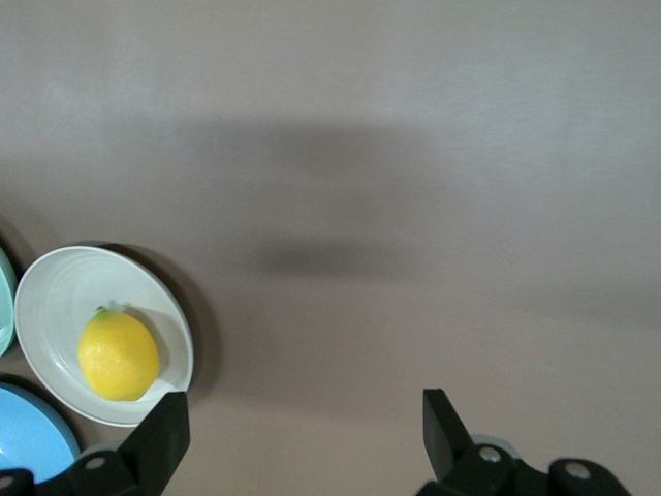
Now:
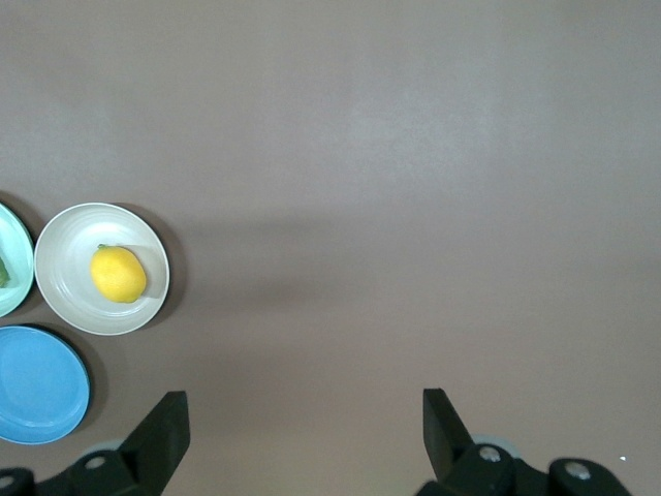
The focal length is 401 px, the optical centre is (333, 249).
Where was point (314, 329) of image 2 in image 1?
[402, 482]
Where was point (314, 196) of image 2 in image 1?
[448, 298]
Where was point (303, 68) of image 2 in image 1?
[480, 66]
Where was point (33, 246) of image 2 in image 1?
[13, 292]
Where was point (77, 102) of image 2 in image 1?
[82, 80]
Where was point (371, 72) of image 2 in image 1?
[623, 91]
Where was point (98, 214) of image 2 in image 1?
[102, 261]
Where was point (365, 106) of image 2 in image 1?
[588, 158]
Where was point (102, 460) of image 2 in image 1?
on the gripper
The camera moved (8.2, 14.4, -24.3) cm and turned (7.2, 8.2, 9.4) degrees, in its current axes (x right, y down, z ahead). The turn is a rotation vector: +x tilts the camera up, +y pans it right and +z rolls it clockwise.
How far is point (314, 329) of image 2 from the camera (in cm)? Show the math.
Match in image 1: (402, 482)
Lens distortion: small
Without the rotation = (402, 482) rotated by (-7.2, -8.2, -9.4) degrees = (391, 538)
Shift in y = 538 - 329 = 209 px
Pixels from centre = 538 - 249 = 289 px
Depth = (focal length * move down - pixels from centre * move ahead) / shift = (401 * 14.4 - 289 * (-24.3)) / 209 = (5774.4 - (-7022.7)) / 209 = 12797.1 / 209 = 61.2 cm
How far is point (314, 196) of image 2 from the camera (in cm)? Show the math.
Match in image 1: (448, 298)
Lens distortion: small
Without the rotation = (448, 298) rotated by (-7.2, -8.2, -9.4) degrees = (400, 333)
Shift in y = 333 - 196 = 137 px
Pixels from centre = 333 - 249 = 84 px
Depth = (focal length * move down - pixels from centre * move ahead) / shift = (401 * 14.4 - 84 * (-24.3)) / 137 = (5774.4 - (-2041.2)) / 137 = 7815.6 / 137 = 57.0 cm
